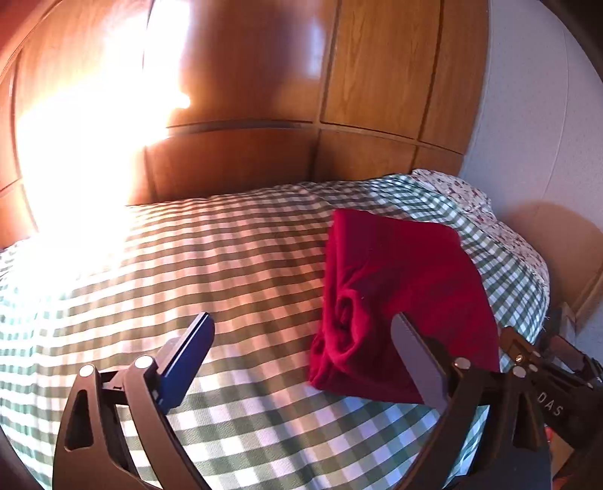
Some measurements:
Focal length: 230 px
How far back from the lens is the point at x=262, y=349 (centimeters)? 20.4 cm.
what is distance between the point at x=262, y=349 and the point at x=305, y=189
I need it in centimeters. 37.9 cm.
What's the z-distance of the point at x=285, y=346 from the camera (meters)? 0.210 m.
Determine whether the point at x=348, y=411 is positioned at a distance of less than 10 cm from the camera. No.
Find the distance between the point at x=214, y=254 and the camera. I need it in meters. 0.305 m.
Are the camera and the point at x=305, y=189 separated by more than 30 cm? Yes.
